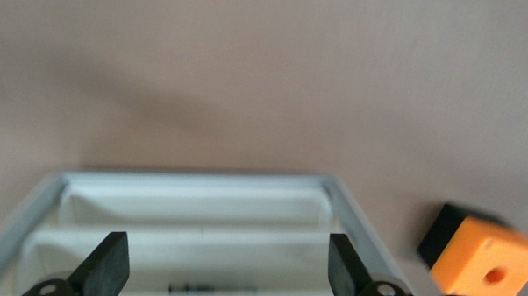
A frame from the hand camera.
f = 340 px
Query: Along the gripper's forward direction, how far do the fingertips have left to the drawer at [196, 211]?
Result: Roughly 17.2cm.
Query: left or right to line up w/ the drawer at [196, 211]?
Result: Left.
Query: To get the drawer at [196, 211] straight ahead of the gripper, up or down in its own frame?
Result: Down.
